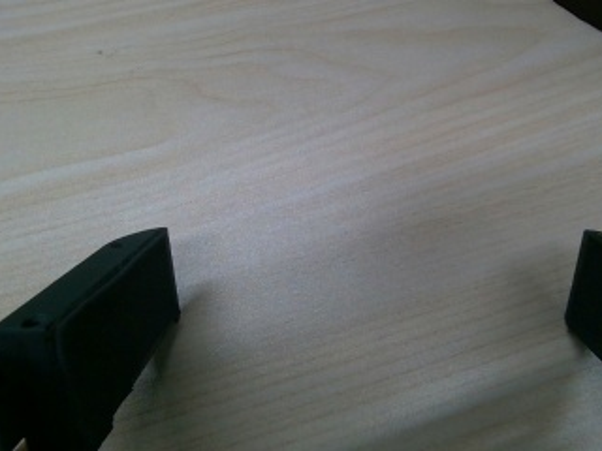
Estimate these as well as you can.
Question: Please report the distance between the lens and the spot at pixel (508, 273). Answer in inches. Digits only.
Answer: 3.9

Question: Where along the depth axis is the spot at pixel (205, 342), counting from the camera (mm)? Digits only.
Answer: 99

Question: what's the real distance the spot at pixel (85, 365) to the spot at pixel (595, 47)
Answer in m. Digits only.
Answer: 0.166

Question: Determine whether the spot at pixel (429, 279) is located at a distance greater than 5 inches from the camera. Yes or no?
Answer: No

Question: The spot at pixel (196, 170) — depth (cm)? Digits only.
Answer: 11.8

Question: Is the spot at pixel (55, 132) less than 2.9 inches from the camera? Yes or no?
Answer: No

